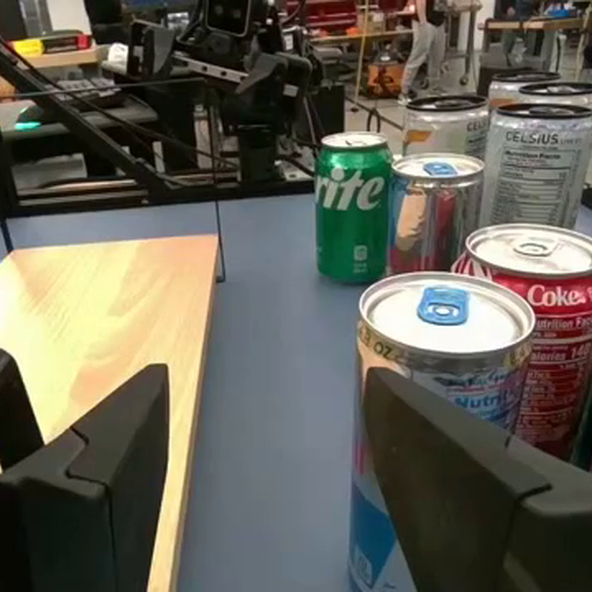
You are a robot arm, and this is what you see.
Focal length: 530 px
> To set a cup at the far left of the pair in the image, next to which object should it go, the blue-topped can at x=444, y=321 or the red can at x=543, y=260?
the blue-topped can
> A vertical partition drawn in the image halfway between the blue-topped can at x=444, y=321 and the silver can at x=543, y=134 splits the picture in two. Which part holds the silver can at x=543, y=134: left or right?
right
> If the camera may only move in a straight line, which of the silver can at x=543, y=134 or the red can at x=543, y=260 is the shorter trip to bump?
the red can
> Rebuilding this photo as paper cutout layers, should the silver can at x=543, y=134 be placed in front of the blue-topped can at x=444, y=321?
no
> When laying out callouts, which side of the silver can at x=543, y=134, left or right, is farther from the gripper?
right
